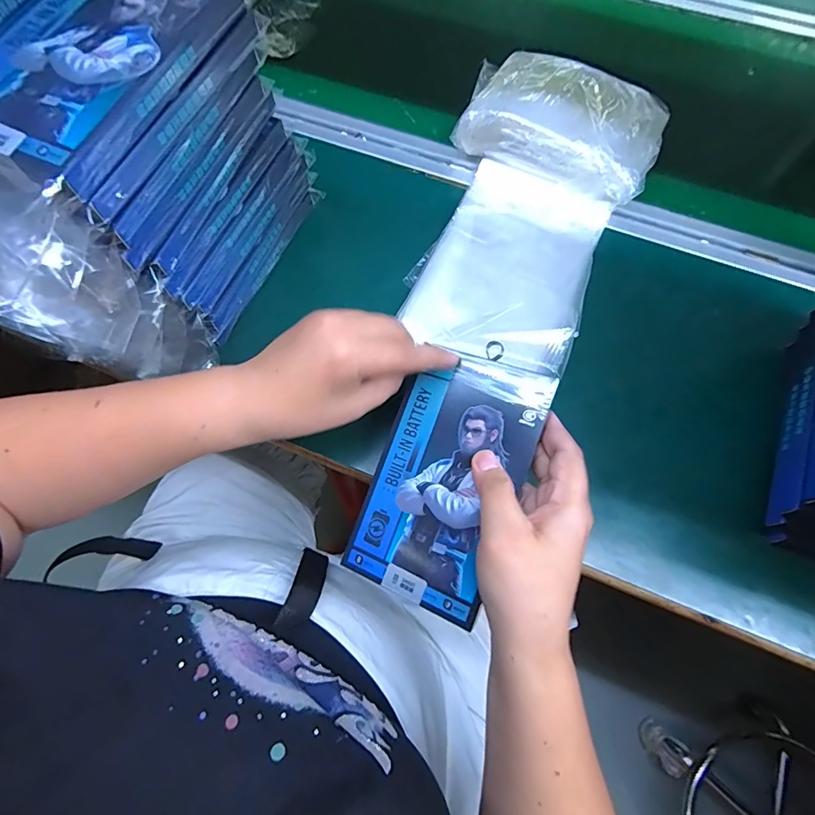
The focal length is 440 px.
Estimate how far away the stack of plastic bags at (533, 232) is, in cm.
39.0
